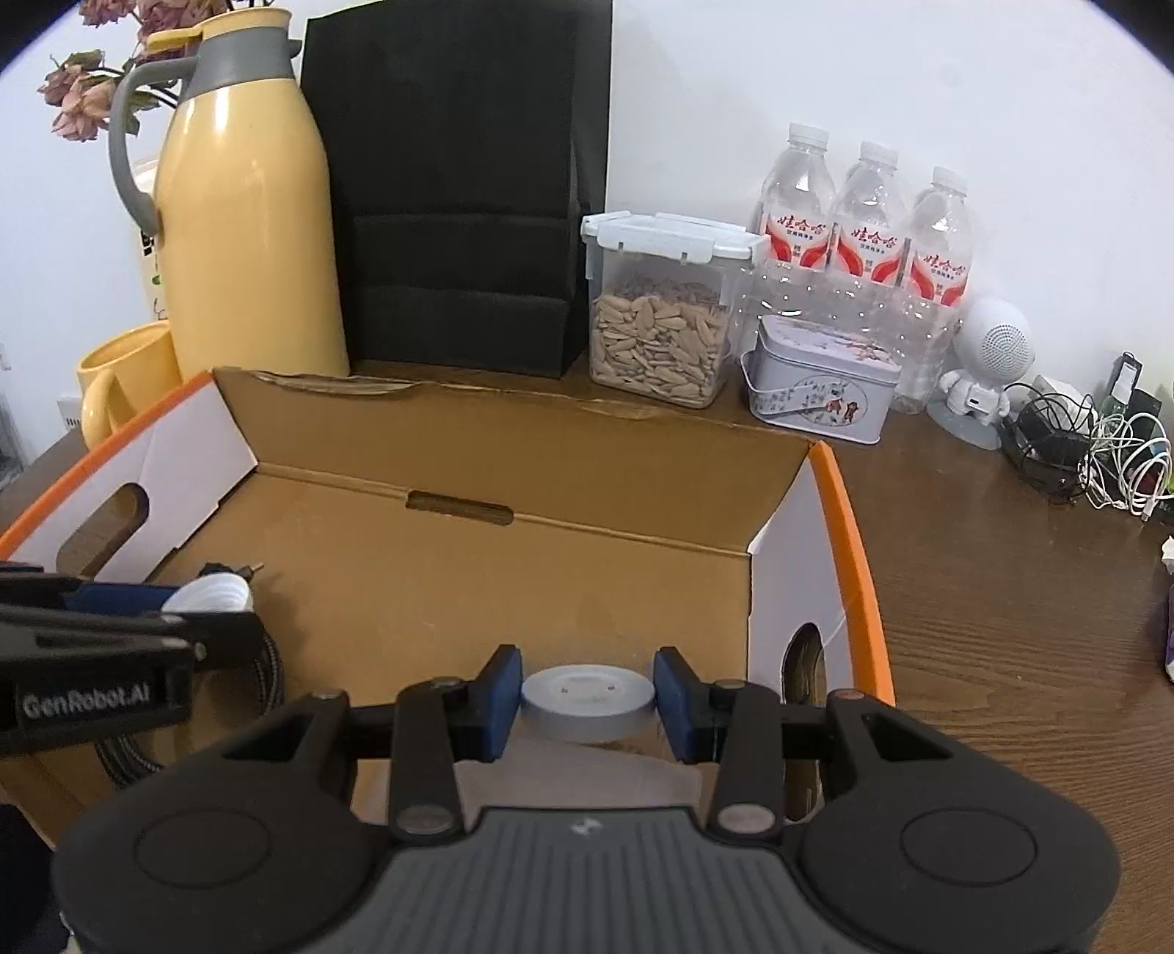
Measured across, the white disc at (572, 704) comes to 3 centimeters.
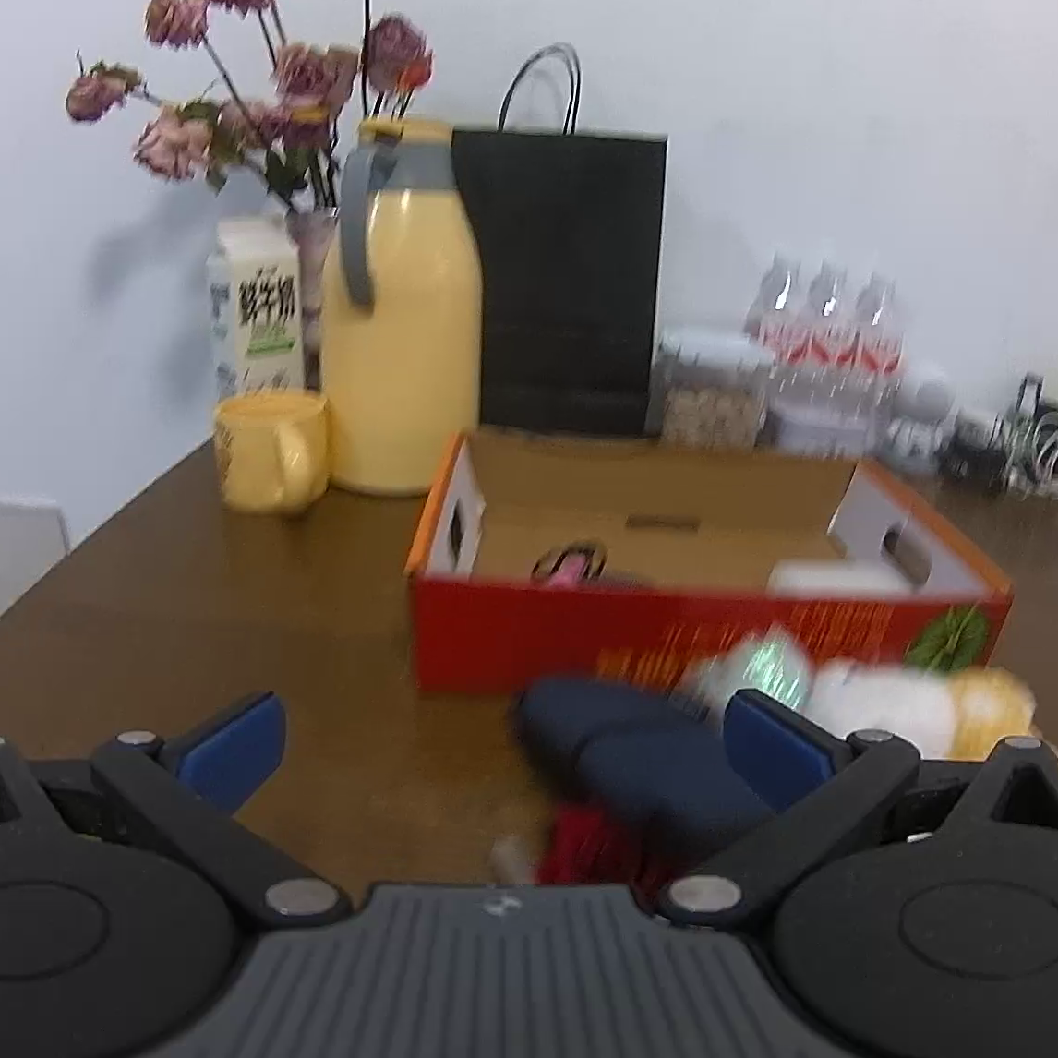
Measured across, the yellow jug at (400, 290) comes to 13 centimeters.
